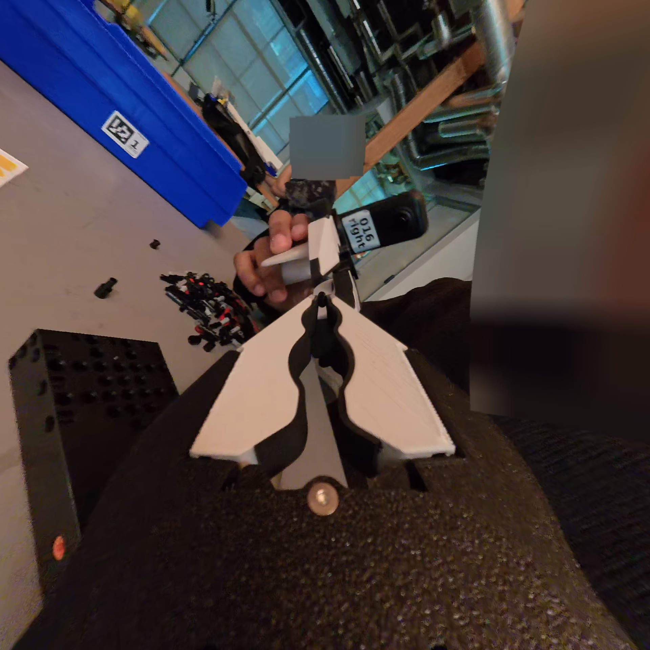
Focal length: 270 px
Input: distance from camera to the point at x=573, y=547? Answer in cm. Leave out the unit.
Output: 18.4
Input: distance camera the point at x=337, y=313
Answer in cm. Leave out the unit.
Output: 11.9
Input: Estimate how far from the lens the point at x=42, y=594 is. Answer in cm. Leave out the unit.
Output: 8.8
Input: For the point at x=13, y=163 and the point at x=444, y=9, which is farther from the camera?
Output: point at x=444, y=9
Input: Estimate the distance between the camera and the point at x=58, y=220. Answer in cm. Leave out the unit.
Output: 20.2
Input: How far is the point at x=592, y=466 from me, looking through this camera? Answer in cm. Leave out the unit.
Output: 20.7
